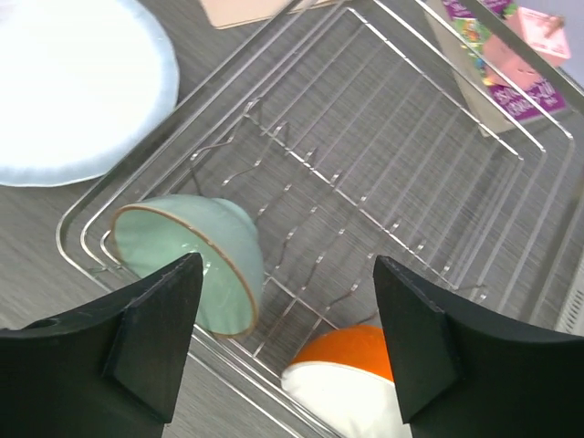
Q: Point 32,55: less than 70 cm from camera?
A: Yes.
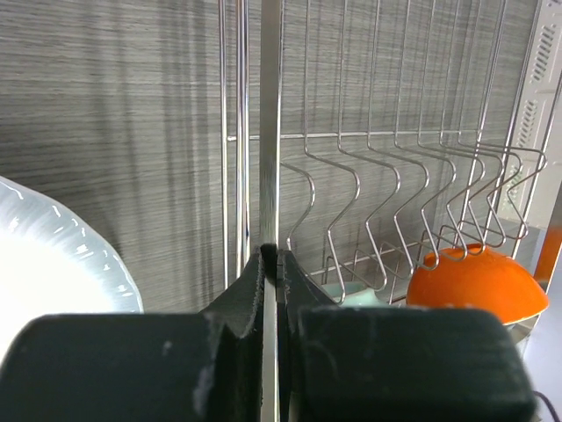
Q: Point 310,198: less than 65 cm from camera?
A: Yes.
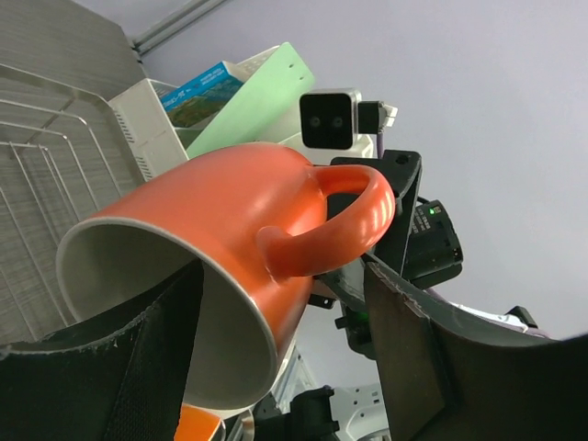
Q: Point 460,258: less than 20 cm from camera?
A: No.
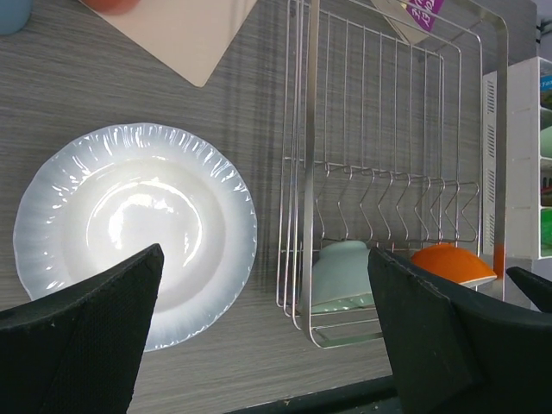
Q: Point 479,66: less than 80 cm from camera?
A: Yes.
